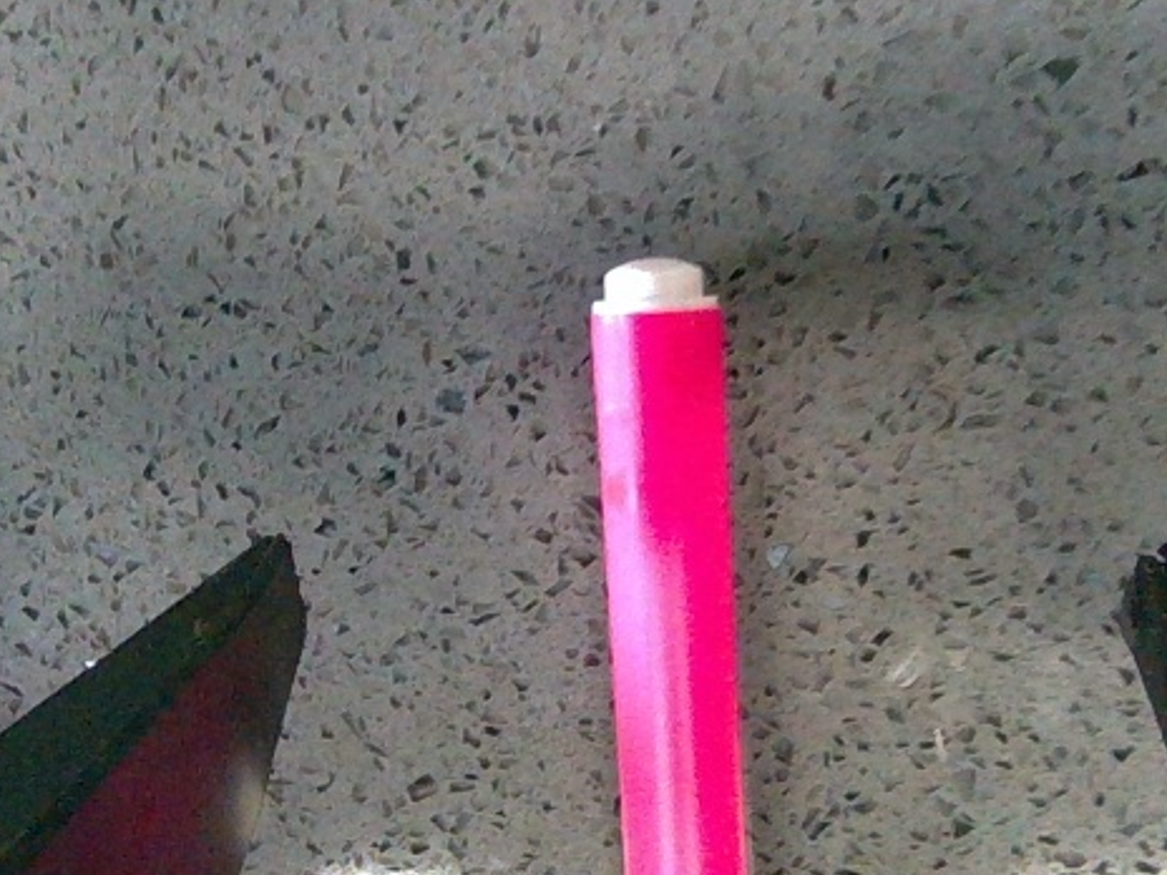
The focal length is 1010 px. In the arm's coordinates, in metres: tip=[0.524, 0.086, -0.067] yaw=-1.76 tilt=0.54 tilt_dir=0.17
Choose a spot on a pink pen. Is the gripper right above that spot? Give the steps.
Pink pen: pixel (655, 323)
Where the gripper would land: (710, 538)
Error right in the image ≈ -0.007 m
Error up in the image ≈ 0.025 m
Image right, in the arm's axes = (cos(yaw), sin(yaw)) = (cos(-1.76), sin(-1.76)) = (-0.188, -0.982)
Image up, in the arm's axes = (-sin(yaw), cos(yaw)) = (0.982, -0.188)
Move = error right × image right + error up × image up = -0.007 × (-0.188, -0.982) + 0.025 × (0.982, -0.188) = (0.026, 0.002) m
New position = tip + move = (0.524, 0.086) + (0.026, 0.002) = (0.550, 0.088) m
Length of the move = √(0.026² + 0.002²) = 0.026 m
Lined up (within 0.02 m)? 0.026 ≥ 0.02, so no
